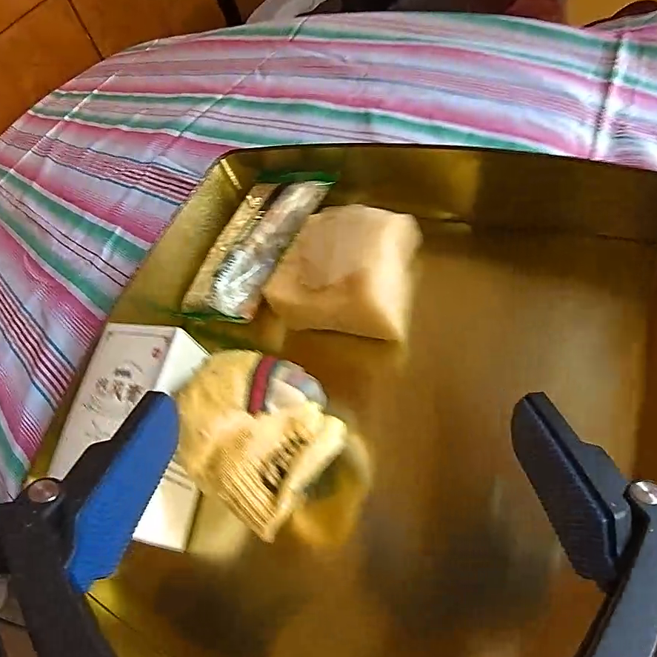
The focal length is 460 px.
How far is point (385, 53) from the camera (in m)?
0.400
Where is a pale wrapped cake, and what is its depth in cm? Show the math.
Position in the image: (348, 273)
Opposite edges: (280, 260), (412, 280)
Size in the image = √((412 - 280)² + (280 - 260)²) = 134 px
Actual size ≈ 6.4 cm
Depth = focal length × actual size / size in the image = 460 × 6.4 / 134 = 22.0 cm
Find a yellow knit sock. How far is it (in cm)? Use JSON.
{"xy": [267, 440], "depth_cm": 16.3}
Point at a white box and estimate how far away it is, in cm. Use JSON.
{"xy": [126, 373], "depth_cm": 18.7}
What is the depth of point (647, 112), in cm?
27.5
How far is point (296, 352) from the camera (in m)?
0.236
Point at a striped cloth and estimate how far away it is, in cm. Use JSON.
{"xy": [496, 84], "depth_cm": 33.0}
